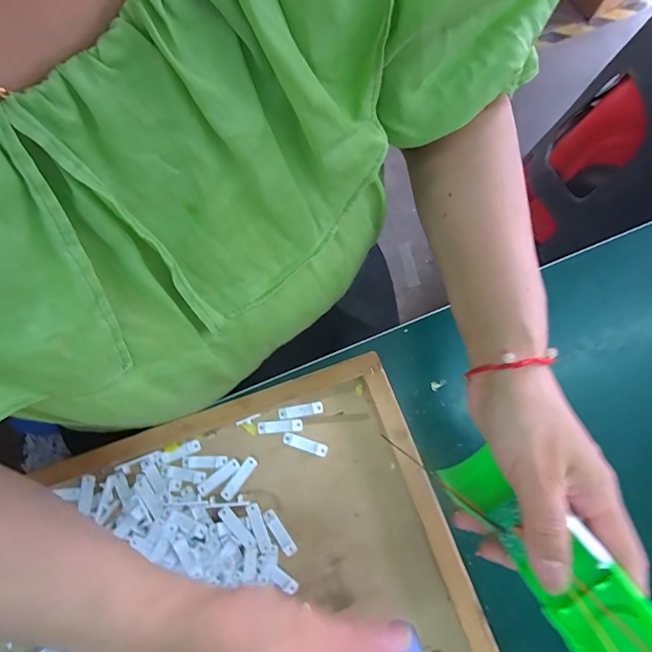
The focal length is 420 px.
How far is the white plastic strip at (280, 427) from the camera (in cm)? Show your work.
Edges: (257, 428), (303, 424)
True size: about 3.9 cm
Size in the image = sqrt((303 - 257)^2 + (428 - 424)^2) = 46 px
Distance = focal length * true size / size in the image = 420 * 3.9 / 46 = 35.6 cm
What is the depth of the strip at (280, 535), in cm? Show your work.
Edges: (265, 511), (293, 555)
True size: about 4.1 cm
Size in the image = sqrt((293 - 265)^2 + (555 - 511)^2) = 52 px
Distance = focal length * true size / size in the image = 420 * 4.1 / 52 = 33.1 cm
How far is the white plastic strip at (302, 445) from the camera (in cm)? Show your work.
Edges: (283, 436), (327, 453)
True size: about 3.9 cm
Size in the image = sqrt((327 - 283)^2 + (453 - 436)^2) = 47 px
Distance = focal length * true size / size in the image = 420 * 3.9 / 47 = 34.9 cm
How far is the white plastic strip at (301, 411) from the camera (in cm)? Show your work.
Edges: (278, 415), (323, 407)
True size: about 3.9 cm
Size in the image = sqrt((323 - 278)^2 + (415 - 407)^2) = 46 px
Distance = focal length * true size / size in the image = 420 * 3.9 / 46 = 35.6 cm
